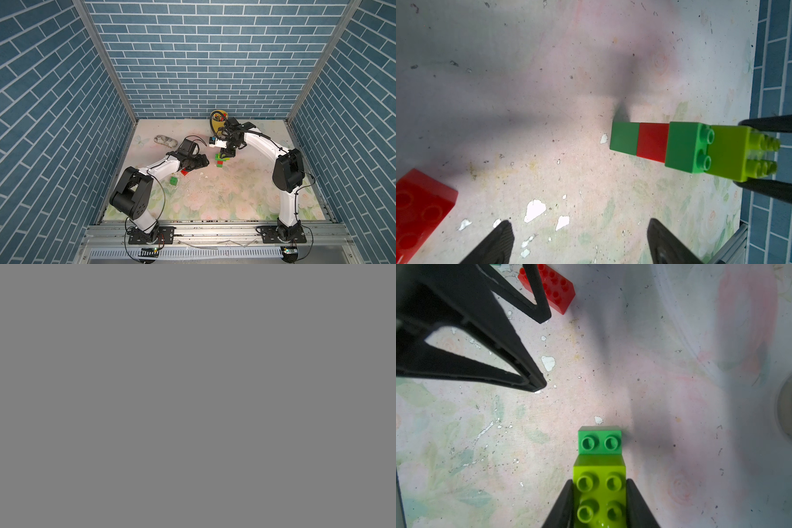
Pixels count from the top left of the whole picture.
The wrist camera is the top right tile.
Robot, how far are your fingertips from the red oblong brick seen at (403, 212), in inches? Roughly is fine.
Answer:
4
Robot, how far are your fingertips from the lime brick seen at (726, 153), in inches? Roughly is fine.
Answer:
4
